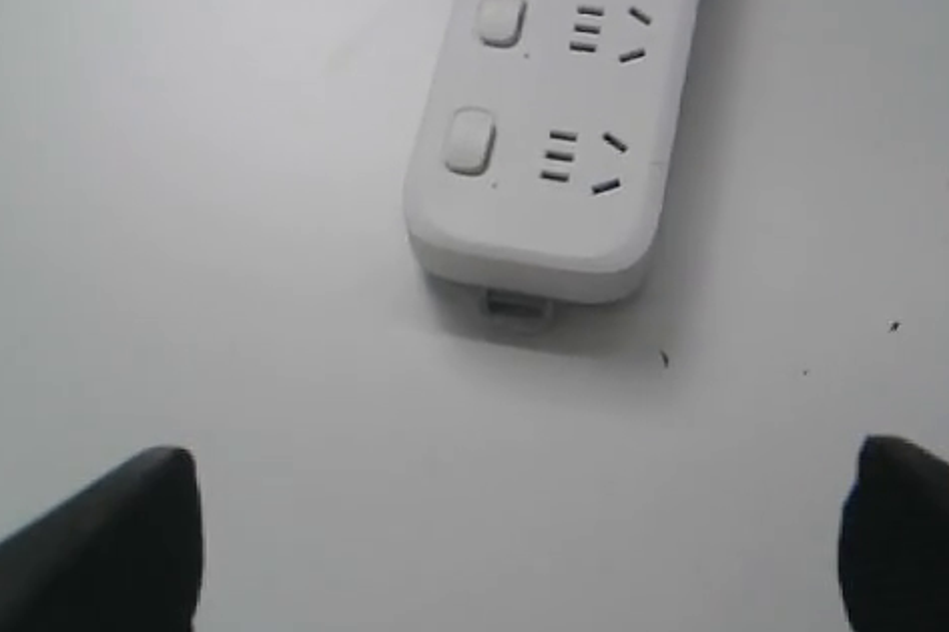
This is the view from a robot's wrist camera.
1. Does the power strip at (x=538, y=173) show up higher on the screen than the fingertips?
Yes.
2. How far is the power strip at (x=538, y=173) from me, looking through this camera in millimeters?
271 mm.
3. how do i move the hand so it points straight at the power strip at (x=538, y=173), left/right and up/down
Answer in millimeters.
Right 5 mm, up 6 mm.
